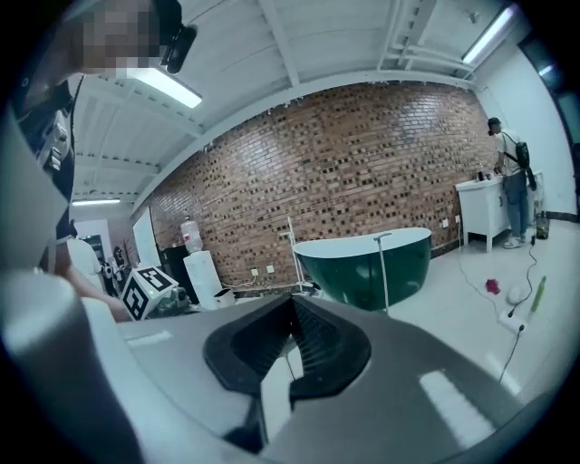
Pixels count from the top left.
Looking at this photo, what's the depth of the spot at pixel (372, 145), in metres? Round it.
~1.3 m

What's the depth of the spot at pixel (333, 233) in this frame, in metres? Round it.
~1.5 m

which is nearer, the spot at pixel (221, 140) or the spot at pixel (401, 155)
the spot at pixel (401, 155)

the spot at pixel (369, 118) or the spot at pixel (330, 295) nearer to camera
the spot at pixel (330, 295)

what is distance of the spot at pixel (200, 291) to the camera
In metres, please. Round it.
~1.6 m

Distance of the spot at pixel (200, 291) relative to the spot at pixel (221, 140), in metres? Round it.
~2.2 m

